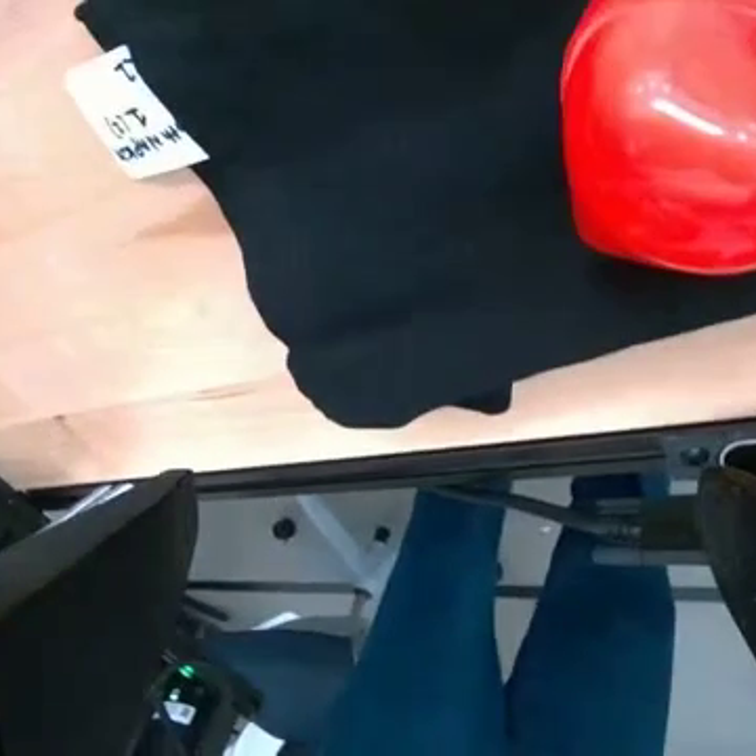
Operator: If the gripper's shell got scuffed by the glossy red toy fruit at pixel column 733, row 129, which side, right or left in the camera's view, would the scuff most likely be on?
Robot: right
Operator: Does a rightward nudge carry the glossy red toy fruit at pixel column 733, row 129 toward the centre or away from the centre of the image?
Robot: away from the centre
